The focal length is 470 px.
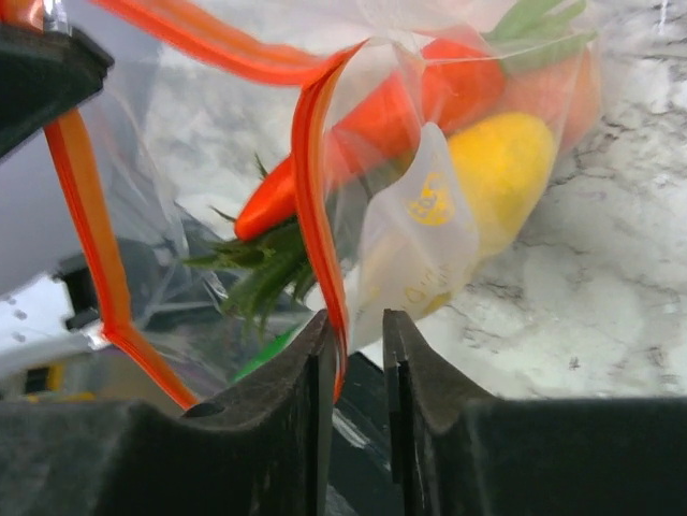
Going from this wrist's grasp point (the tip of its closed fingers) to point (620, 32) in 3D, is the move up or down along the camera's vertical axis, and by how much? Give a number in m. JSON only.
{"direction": "up", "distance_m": 0.153}

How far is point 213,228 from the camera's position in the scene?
1.742ft

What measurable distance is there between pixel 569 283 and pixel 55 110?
0.274 meters

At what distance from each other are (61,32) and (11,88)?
0.070 ft

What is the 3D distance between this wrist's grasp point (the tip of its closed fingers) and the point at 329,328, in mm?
26

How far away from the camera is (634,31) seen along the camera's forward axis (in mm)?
256

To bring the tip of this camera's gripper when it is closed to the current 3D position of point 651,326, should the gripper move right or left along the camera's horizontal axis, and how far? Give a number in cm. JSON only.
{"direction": "right", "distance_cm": 17.2}

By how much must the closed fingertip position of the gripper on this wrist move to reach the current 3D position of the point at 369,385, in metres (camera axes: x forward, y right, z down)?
(0.241, 0.016, 0.088)

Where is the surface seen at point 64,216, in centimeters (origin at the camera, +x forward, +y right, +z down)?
(66.5, -37.8, -5.6)

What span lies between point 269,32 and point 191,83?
0.456ft

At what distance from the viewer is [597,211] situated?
27.2 cm

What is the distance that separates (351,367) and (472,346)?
118 mm

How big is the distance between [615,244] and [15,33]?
0.944ft

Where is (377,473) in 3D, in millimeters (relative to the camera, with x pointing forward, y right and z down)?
(383, 29, 179)

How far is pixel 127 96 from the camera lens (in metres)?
0.637

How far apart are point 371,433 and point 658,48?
33.9 cm

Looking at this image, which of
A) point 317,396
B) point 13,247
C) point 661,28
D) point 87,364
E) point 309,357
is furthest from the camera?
point 87,364

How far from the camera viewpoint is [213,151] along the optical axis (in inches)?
20.83

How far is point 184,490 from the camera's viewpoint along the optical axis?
0.036 m

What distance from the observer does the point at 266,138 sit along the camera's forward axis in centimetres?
46.9

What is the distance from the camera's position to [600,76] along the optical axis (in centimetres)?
26.7

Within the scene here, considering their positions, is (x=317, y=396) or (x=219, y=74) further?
(x=219, y=74)

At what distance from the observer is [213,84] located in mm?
526

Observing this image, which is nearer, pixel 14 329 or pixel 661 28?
pixel 661 28

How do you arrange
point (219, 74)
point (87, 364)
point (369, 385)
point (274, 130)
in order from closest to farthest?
point (369, 385) < point (274, 130) < point (219, 74) < point (87, 364)

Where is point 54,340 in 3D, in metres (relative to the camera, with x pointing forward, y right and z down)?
(0.397, -0.235, 0.067)

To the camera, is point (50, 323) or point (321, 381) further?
point (50, 323)
